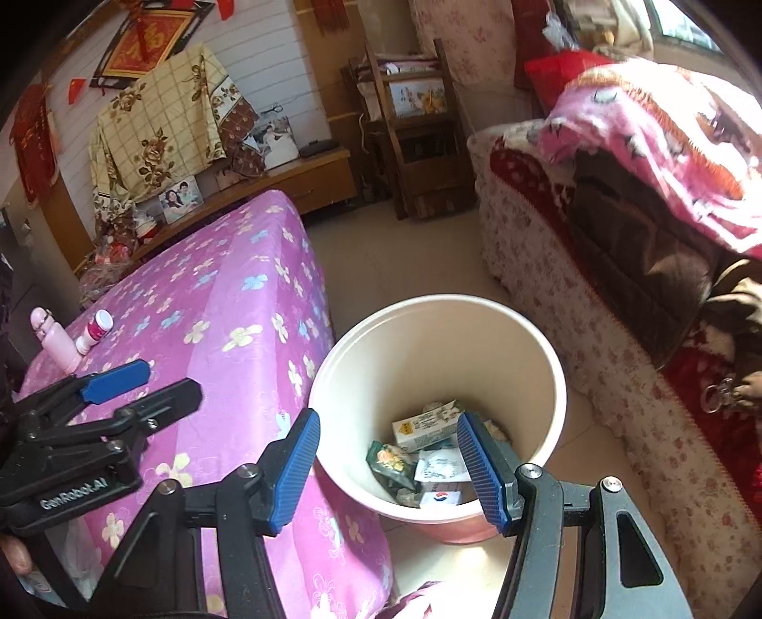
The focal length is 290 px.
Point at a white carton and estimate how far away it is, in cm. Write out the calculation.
Position in the image: (421, 425)
Edge pixels: (423, 412), (434, 443)
Size in the image = √((434 - 423)² + (443 - 412)²) = 33 px
Real size ≈ 5.2 cm
Distance from the camera = focal length × real size / size in the image = 290 × 5.2 / 33 = 45.7 cm
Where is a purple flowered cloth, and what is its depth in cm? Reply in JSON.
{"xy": [229, 295], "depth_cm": 32.7}
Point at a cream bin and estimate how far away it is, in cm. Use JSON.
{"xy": [437, 314], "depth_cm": 36.9}
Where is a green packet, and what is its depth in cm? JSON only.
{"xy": [388, 459], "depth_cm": 38.5}
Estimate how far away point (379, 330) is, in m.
0.37
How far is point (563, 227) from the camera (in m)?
0.42
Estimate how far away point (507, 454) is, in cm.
8.5
